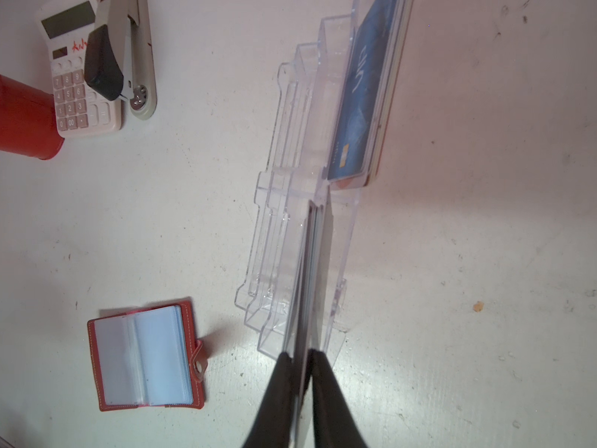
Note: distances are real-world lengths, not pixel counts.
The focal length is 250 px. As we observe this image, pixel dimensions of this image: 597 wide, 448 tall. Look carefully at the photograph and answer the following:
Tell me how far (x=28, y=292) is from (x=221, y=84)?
43.5 cm

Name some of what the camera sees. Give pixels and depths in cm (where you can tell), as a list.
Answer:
- blue vip card [365, 97]: 21.0 cm
- thin credit card [308, 271]
- acrylic stand [277, 233]

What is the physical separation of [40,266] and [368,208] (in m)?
0.490

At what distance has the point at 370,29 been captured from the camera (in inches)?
8.54

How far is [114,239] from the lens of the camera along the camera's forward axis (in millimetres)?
326

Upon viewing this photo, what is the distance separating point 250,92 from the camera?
26.0 cm

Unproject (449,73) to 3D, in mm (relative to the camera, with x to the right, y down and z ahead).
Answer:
(118, -110, 195)

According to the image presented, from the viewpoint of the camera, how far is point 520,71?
0.586ft

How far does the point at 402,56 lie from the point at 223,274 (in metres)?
0.251

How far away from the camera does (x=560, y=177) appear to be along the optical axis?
0.169 m

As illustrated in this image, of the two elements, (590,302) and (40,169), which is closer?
(590,302)

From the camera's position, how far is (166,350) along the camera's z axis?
0.915 feet

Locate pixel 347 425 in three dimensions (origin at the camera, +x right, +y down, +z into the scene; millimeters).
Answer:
(12, 46, 62)

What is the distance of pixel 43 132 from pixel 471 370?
556 millimetres

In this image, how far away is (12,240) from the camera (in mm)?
414

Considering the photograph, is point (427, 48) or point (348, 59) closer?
point (427, 48)

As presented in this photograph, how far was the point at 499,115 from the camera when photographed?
18.2cm

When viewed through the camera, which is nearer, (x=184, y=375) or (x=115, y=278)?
(x=184, y=375)
